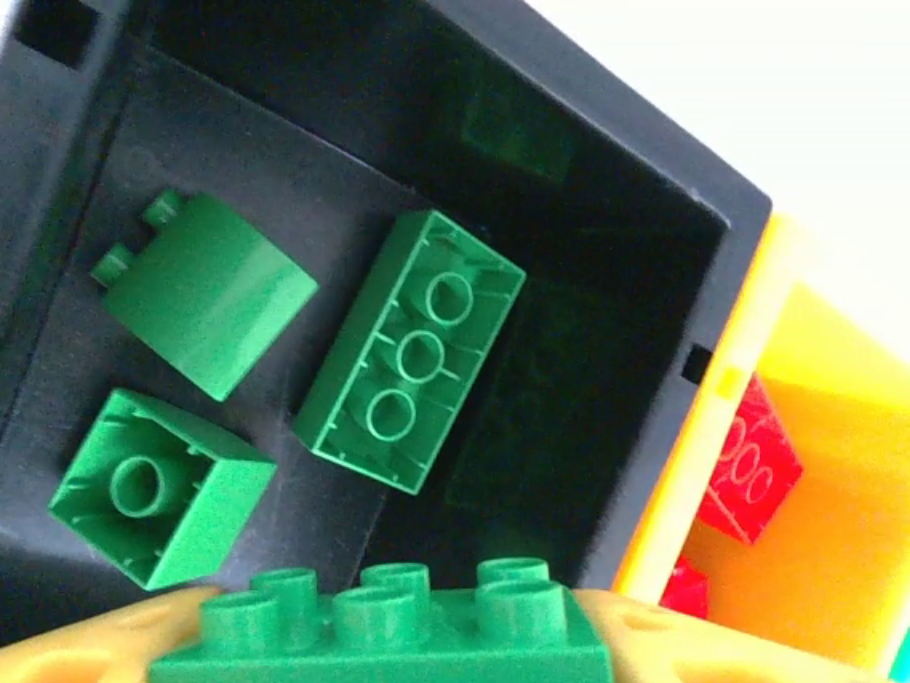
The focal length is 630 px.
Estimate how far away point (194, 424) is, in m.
0.14
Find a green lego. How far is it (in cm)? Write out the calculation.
Position in the image: (162, 488)
Edges: (80, 448), (235, 538)
Size in pixels = sqrt((235 - 80)^2 + (538 - 448)^2) = 179 px
Physical size: about 4.0 cm
Distance from the camera = focal length * physical size / size in pixels = 630 * 4.0 / 179 = 14.1 cm
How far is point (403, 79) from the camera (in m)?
0.11
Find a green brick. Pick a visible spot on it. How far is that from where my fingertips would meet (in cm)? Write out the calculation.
Where the fingertips would meet: pixel (394, 623), depth: about 9.3 cm
Green brick: pixel (389, 672), depth: about 6.3 cm
Ahead = object depth - fingertip depth = 6.3 - 9.3 = -3.0 cm
Right of the fingertips: about -0.1 cm
Down from the fingertips: about -0.6 cm
Total distance = sqrt(ahead^2 + right^2 + down^2) = sqrt((-3.0)^2 + (-0.1)^2 + (-0.6)^2) = 3.1 cm
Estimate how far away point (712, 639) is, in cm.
7.3
